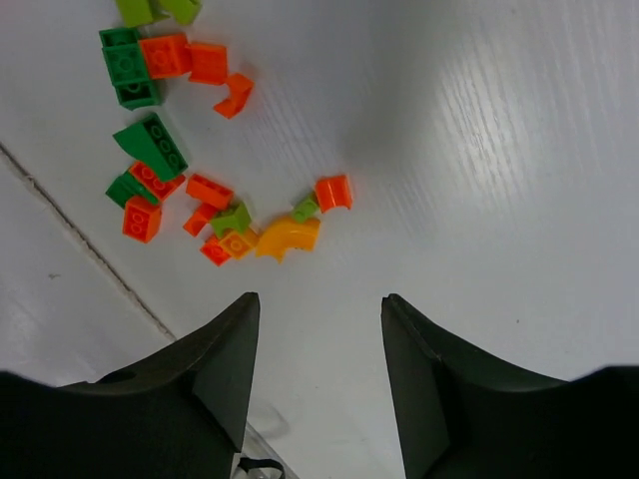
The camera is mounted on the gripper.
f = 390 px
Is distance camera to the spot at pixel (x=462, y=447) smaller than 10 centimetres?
yes

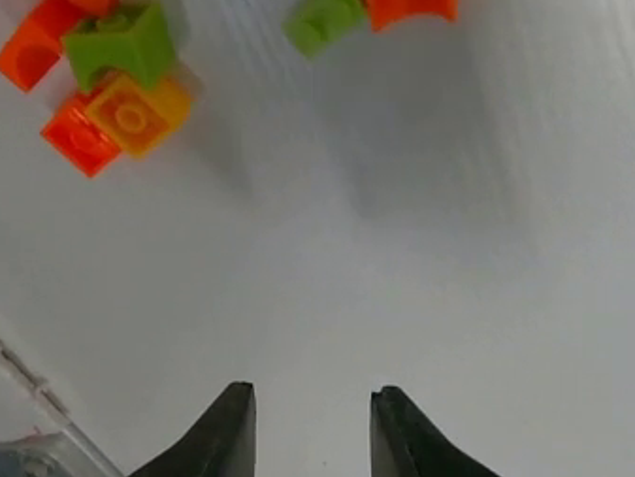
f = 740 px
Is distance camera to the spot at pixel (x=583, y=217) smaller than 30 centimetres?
yes

